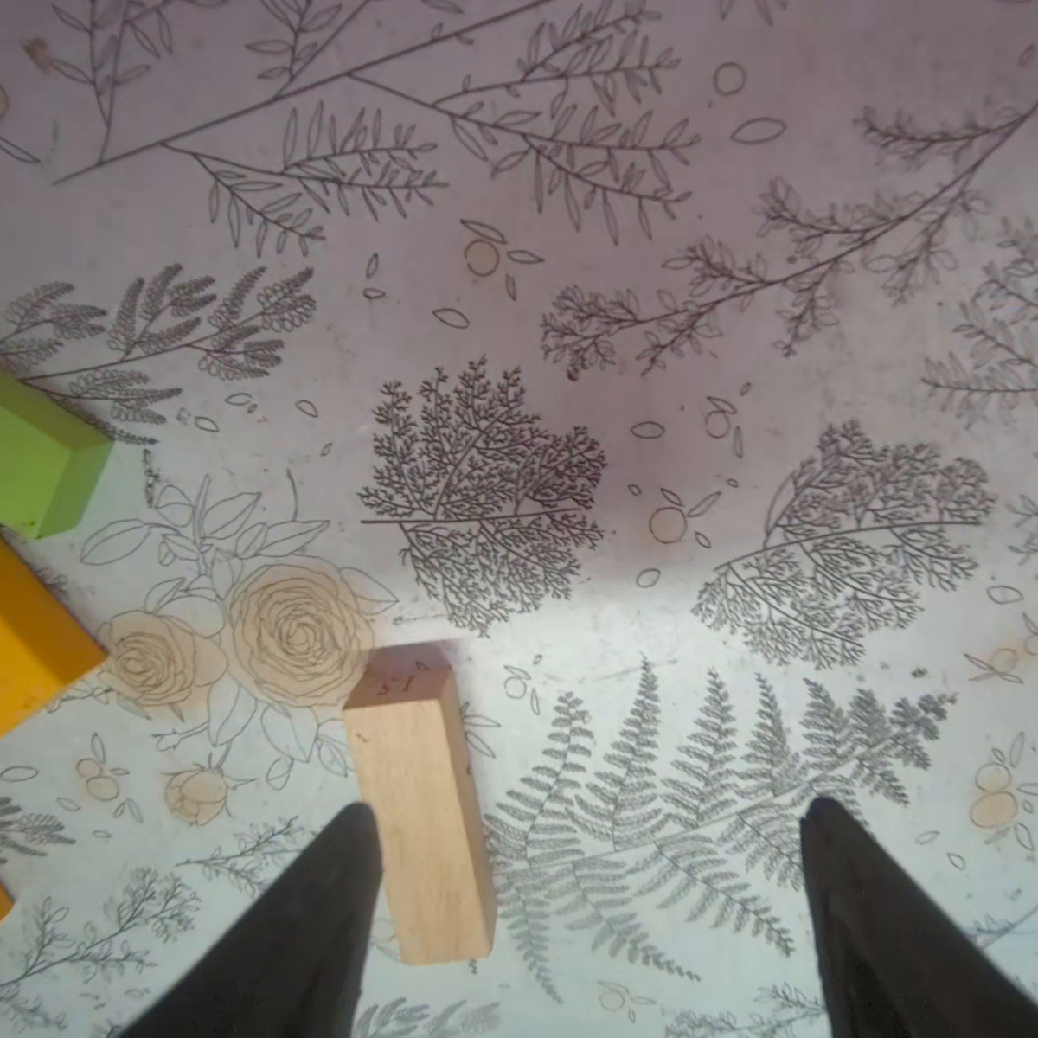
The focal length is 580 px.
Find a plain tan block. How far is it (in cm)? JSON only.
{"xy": [404, 722], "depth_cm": 14.3}
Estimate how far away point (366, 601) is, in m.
0.15
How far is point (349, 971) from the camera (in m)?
0.09
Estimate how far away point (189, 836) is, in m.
0.17
